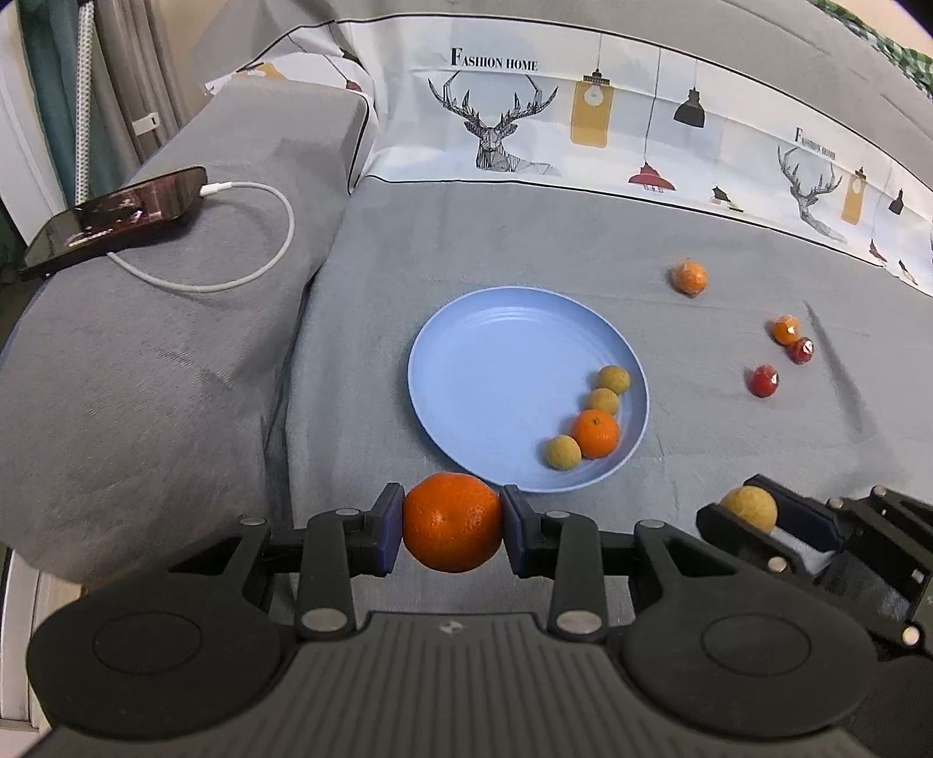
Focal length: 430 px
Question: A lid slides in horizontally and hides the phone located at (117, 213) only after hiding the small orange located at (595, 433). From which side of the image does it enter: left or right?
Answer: right

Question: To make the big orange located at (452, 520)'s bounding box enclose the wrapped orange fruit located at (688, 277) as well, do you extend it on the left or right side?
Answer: right

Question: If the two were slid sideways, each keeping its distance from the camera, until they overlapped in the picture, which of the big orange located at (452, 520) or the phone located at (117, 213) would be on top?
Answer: the big orange

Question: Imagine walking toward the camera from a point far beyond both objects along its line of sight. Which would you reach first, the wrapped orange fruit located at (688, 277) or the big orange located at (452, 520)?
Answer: the wrapped orange fruit

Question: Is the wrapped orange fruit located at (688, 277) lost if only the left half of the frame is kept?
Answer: yes

